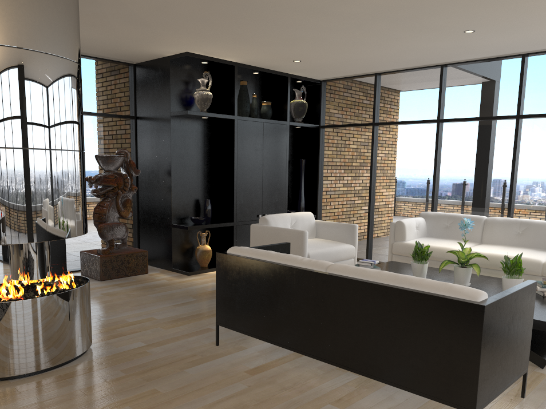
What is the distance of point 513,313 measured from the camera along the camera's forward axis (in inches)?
109

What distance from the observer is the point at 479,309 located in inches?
97.1

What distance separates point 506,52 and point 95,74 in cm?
500

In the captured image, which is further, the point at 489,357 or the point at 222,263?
the point at 222,263

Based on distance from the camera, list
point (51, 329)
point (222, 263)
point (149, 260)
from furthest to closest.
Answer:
point (149, 260) → point (222, 263) → point (51, 329)

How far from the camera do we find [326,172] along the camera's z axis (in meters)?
8.11

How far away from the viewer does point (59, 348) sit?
337 cm

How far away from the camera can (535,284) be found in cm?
302

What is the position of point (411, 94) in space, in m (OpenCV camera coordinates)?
(1.89, -1.50, 7.07)

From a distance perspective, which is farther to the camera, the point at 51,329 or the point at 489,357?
the point at 51,329

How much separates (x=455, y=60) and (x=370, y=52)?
116cm

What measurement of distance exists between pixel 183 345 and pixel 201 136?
3.61 meters

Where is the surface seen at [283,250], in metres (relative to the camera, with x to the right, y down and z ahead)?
(0.09, 0.40, 4.33)

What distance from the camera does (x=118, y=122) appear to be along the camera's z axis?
6906mm

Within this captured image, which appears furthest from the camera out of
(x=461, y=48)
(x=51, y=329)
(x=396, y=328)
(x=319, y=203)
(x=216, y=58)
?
(x=319, y=203)

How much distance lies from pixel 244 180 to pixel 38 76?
397 cm

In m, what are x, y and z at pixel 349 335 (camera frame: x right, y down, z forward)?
(0.47, 0.79, 3.01)

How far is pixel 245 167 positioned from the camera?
700cm

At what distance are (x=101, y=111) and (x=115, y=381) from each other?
4.42 metres

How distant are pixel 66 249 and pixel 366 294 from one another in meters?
4.77

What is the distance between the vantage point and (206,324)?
442 centimetres

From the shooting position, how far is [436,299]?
262 centimetres
